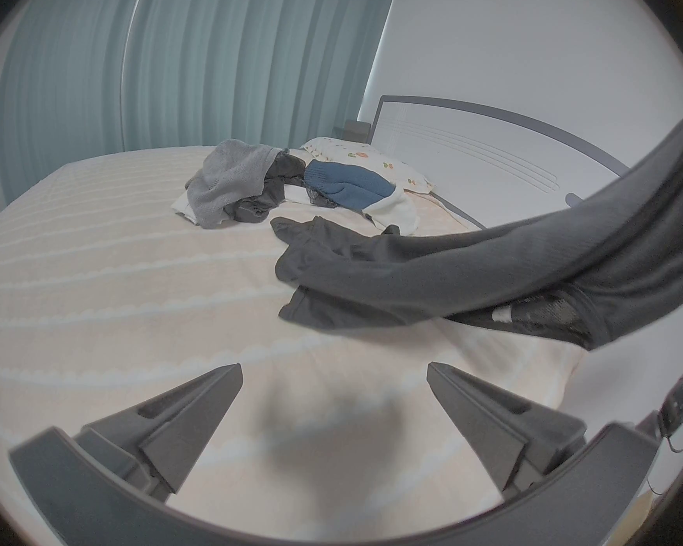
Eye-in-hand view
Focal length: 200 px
Query: Which one is closer up, the spot at (238, 282) or the spot at (208, 141)?
Result: the spot at (238, 282)
Query: Identify whichever of the spot at (348, 400) and the spot at (283, 310) lies farther from the camera.
Result: the spot at (283, 310)
Query: Depth reading at the spot at (378, 217) in metres?
Result: 0.440 meters
Query: Give me the range from the camera to the spot at (286, 308). Use metres.
Result: 0.222 meters
Query: From where this photo was taken, how far away is the spot at (398, 189) in metres?
Result: 0.395 meters
